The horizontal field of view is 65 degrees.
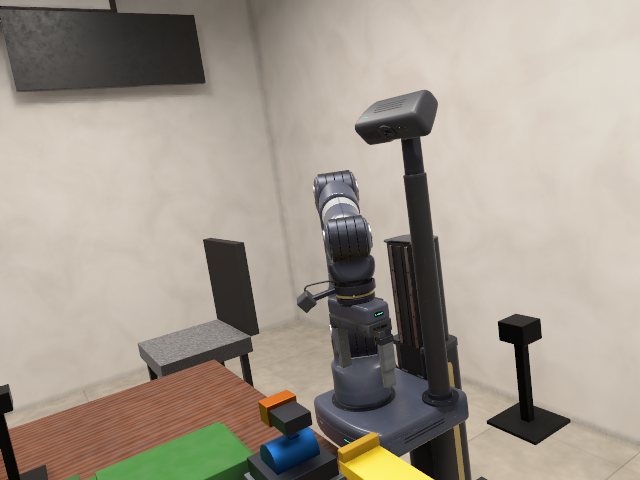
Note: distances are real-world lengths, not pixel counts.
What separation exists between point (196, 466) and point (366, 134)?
0.828m

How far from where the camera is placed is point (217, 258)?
274.1cm

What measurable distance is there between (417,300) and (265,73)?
12.344ft

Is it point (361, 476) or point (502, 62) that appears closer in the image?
point (361, 476)

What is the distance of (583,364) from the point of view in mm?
2482

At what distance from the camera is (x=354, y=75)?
3.524m

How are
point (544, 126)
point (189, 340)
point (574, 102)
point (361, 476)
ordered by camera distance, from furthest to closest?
point (189, 340), point (544, 126), point (574, 102), point (361, 476)

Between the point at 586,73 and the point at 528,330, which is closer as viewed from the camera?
the point at 528,330

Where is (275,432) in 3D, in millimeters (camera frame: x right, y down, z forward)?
(-123, 531, 1387)

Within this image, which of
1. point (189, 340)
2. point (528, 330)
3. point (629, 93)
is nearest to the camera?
point (528, 330)

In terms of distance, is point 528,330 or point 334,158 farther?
point 334,158

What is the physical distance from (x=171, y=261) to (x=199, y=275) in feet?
0.919

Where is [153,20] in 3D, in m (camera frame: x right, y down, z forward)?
(-1.327, -1.749, 4.007)

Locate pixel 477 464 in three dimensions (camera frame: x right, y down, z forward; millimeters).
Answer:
(740, 1054, 2361)

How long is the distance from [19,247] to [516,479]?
3570mm

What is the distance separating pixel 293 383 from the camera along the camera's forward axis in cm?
354.5

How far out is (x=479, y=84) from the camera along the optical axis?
2.665m

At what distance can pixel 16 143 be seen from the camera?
144.43 inches

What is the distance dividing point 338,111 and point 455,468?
2.887 meters

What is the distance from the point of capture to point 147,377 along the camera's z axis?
13.328 ft

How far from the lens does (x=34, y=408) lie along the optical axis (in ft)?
12.381

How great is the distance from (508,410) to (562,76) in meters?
1.650

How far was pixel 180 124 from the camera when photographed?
4291 mm
